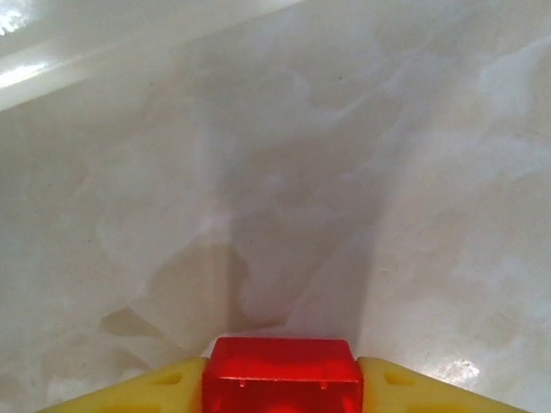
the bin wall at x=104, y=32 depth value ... 3.9 inches
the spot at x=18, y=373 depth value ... 4.2 inches
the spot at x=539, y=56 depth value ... 3.9 inches
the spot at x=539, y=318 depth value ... 4.1 inches
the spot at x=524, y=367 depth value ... 4.1 inches
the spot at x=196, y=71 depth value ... 3.9 inches
